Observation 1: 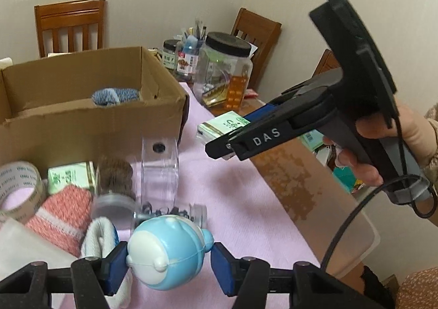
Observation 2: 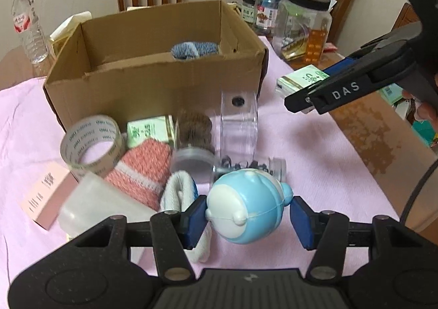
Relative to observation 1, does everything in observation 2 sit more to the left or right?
right

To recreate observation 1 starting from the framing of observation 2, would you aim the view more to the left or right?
right

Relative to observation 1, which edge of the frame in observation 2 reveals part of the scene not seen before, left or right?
left

